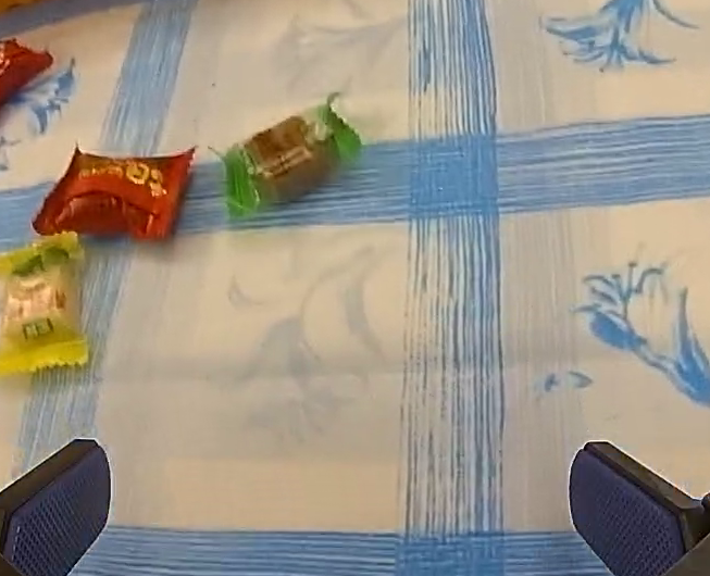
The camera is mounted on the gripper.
depth check: the point at 199,1 vs the point at 275,472, which is farther
=> The point at 199,1 lies farther out.
How far back from the lens is the point at 346,161? I need it in centimetres.
=> Looks like 24.2 cm.
Give me the range from the camera to the point at 709,67. I need it in centimetres.
=> Roughly 23.0 cm from the viewpoint.
need distance the point at 346,161 to the point at 709,67
I need it in centimetres.
=> I get 11.8 cm.
Are the camera and the point at 191,420 separated by more than 45 cm?
=> no
How far is it from the point at 191,420 over to the point at 668,365? I need it in centimetres.
=> About 12.3 cm.
What depth does the camera see the point at 668,365 at? I need it in centimetres.
=> It's roughly 18.7 cm from the lens.
Tell me if the point at 185,232 is nearer to the camera than 40 cm.
=> yes
